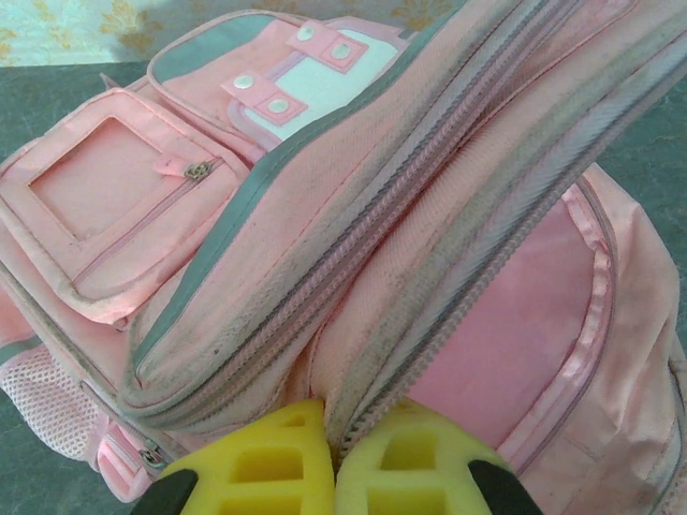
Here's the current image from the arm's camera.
(1) What's the as-the-crow-flies distance from point (610, 380) to point (41, 282)?
Options: 136 mm | 296 mm
Solution: 296 mm
(2) What's the as-the-crow-flies distance from point (247, 451) to point (428, 274)?
Options: 12 mm | 6 mm | 23 mm | 43 mm
Solution: 43 mm
(3) What's the as-the-crow-flies distance from point (551, 173) to point (53, 189)?
Options: 271 mm | 124 mm
Solution: 271 mm
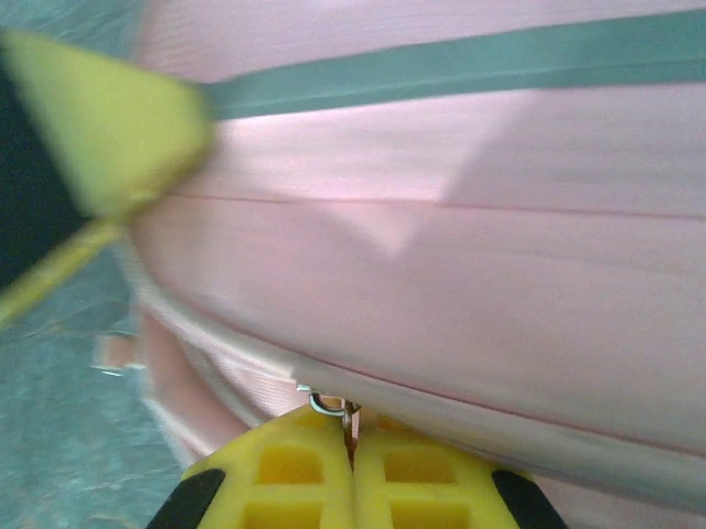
(4) What's the as-the-crow-flies distance from point (490, 157) to point (446, 267) in mm?
Solution: 22 mm
(5) What's the as-the-crow-flies distance from point (403, 182) to point (46, 321)?
Options: 133 mm | 256 mm | 36 mm | 69 mm
Solution: 256 mm
(6) What's the as-the-crow-flies distance from point (89, 55) to point (464, 216)?
Options: 80 mm | 127 mm
Solution: 80 mm
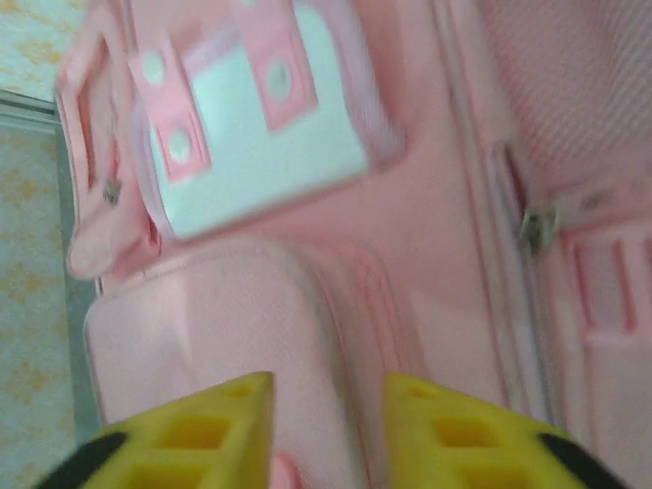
(7) What's the as-the-crow-flies distance from point (59, 185) to point (384, 18)?
Options: 2847 mm | 6235 mm | 1300 mm | 593 mm
Solution: 593 mm
(8) What's the as-the-crow-flies distance from point (11, 272) to point (34, 408)?
Options: 197 mm | 325 mm | 534 mm
Solution: 197 mm
(9) What's the as-the-crow-flies distance from point (396, 410) to point (20, 447)?
Options: 1105 mm | 1749 mm | 698 mm
Solution: 698 mm
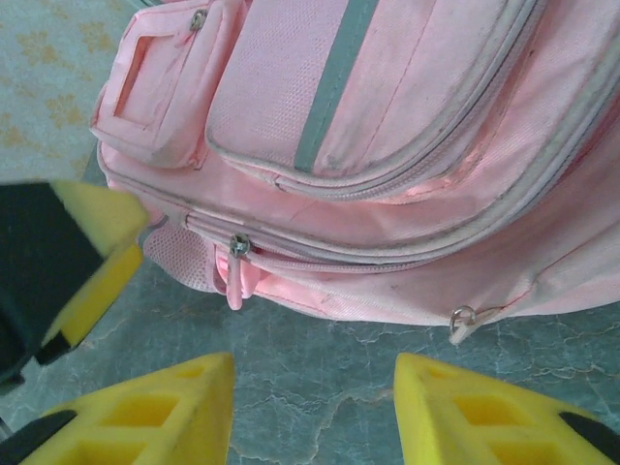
(10) What's the as-the-crow-flies distance from point (413, 122) to point (374, 151) in mm?
Solution: 17 mm
(11) What's the as-the-crow-flies distance from point (346, 67) to point (280, 434)?
Options: 45 mm | 212 mm | 97 mm
Solution: 212 mm
(12) What's the as-the-crow-flies distance from point (76, 276) to point (276, 446)?
Options: 316 mm | 166 mm
Solution: 166 mm
